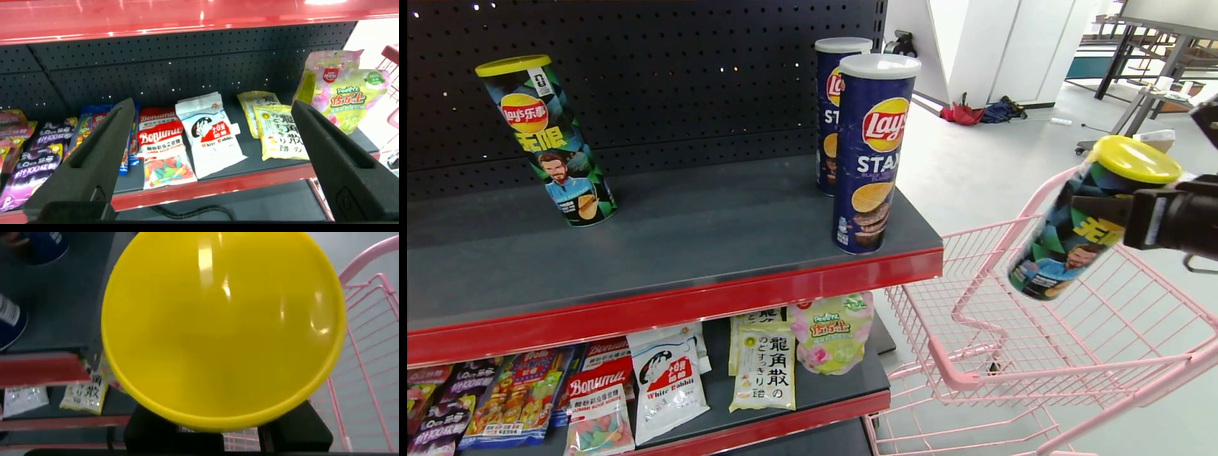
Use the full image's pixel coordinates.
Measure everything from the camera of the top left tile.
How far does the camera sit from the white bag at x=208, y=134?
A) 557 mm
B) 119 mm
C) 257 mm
A) 557 mm
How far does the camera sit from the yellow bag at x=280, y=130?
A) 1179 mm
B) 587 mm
B) 587 mm
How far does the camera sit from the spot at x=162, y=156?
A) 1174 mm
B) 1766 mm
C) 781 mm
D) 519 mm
D) 519 mm
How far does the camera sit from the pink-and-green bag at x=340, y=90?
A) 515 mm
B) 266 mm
A) 515 mm
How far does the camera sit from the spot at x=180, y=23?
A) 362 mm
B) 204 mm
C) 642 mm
B) 204 mm
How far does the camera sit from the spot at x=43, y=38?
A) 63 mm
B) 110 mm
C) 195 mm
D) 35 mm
C) 195 mm
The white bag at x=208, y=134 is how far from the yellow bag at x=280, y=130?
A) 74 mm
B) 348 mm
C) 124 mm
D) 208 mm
D) 208 mm
